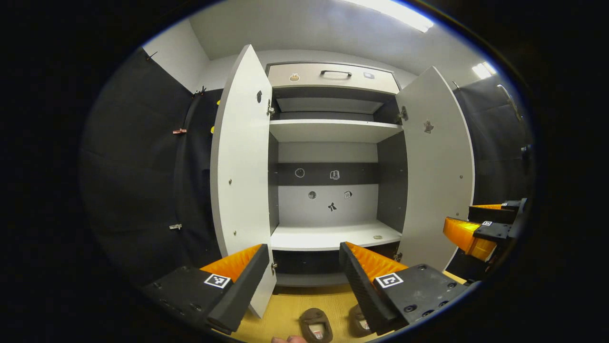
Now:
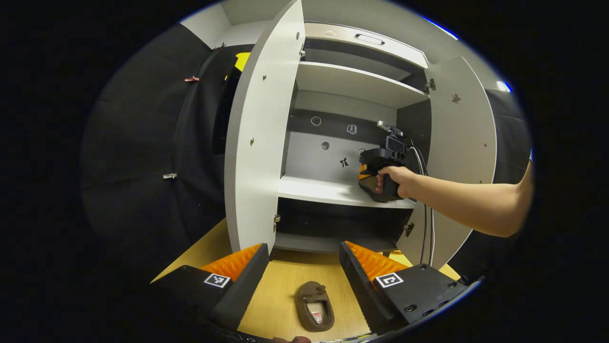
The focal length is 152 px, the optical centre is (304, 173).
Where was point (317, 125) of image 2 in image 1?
[301, 176]
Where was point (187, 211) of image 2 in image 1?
[196, 256]
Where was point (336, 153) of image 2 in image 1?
[323, 200]
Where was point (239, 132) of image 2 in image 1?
[224, 235]
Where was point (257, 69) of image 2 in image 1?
[221, 183]
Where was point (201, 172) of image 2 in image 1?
[203, 222]
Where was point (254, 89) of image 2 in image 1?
[226, 198]
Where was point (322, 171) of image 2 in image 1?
[313, 218]
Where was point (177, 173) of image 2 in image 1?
[181, 224]
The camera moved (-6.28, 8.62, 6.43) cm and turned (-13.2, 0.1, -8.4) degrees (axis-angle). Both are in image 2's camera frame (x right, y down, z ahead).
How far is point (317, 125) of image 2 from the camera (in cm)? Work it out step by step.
Same point in image 1: (301, 176)
Lens distortion: too large to triangulate
Depth ≈ 64.9 cm
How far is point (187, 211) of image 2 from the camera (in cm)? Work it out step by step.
Same point in image 1: (196, 256)
Lens distortion: too large to triangulate
Depth ≈ 75.4 cm
